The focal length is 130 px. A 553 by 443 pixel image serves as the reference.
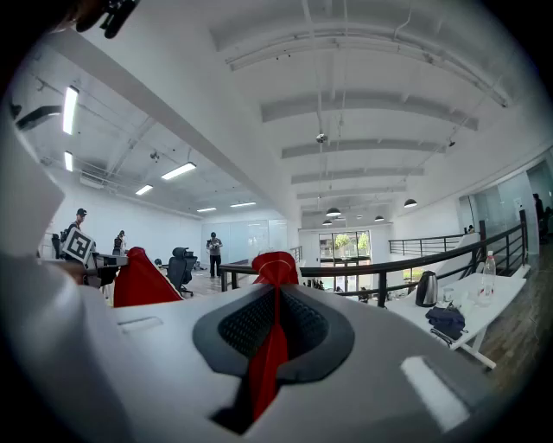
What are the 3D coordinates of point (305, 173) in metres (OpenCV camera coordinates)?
(1.063, -1.759, 4.705)

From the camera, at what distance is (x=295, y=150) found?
345.1 centimetres

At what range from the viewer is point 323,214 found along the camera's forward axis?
23.590 ft

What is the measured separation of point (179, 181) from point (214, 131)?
491.4cm

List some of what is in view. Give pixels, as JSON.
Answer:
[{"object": "black railing", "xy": [406, 264]}, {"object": "kettle", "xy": [425, 290]}, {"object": "white table", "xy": [471, 305]}, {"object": "red tablecloth", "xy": [275, 267]}]

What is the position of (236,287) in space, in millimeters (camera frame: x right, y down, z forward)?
(-431, 712, 1265)

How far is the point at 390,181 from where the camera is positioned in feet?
14.493

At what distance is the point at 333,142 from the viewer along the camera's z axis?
3074mm

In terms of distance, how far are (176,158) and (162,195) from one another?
2691mm

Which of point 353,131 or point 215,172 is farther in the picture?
point 215,172

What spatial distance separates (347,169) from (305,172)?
156.5 cm

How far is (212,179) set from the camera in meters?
4.851

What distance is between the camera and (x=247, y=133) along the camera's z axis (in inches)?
70.36

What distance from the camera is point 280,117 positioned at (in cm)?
211.3

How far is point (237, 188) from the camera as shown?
5.795 metres

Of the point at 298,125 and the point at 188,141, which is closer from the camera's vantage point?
the point at 188,141

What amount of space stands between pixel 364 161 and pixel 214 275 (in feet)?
22.001

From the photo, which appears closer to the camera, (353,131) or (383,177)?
(353,131)
